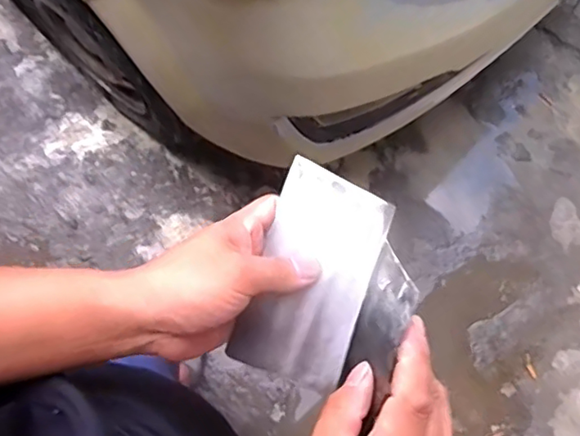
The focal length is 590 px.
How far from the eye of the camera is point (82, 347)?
1.137 feet

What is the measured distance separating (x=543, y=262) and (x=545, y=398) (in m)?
0.328

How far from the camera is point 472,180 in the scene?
1507 millimetres

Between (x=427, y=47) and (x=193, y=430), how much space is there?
1.776 feet

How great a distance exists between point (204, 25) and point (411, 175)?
2.986 ft

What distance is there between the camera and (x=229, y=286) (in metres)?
0.337

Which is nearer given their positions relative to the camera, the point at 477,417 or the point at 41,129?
the point at 477,417

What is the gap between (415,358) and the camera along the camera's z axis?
0.968 feet

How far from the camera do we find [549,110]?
5.229 ft

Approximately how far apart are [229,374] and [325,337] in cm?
103.7

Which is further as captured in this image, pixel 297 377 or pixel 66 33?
pixel 66 33

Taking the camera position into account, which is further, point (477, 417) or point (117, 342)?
point (477, 417)

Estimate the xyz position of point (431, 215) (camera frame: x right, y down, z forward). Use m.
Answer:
(0.352, -0.005, 1.462)

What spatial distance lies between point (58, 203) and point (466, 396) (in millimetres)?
1076

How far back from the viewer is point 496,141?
154.6 centimetres

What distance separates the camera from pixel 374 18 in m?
0.690

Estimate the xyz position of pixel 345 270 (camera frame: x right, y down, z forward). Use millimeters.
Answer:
(36, 34, 381)

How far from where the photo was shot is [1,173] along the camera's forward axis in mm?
1472

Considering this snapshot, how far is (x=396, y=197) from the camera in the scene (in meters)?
1.474

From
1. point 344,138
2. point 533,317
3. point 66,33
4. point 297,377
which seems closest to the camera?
point 297,377

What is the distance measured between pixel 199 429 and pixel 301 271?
0.678 feet

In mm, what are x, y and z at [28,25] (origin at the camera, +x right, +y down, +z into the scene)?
(-739, -541, 1657)

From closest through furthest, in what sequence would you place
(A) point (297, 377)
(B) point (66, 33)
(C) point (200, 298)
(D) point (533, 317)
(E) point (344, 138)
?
(C) point (200, 298)
(A) point (297, 377)
(E) point (344, 138)
(B) point (66, 33)
(D) point (533, 317)
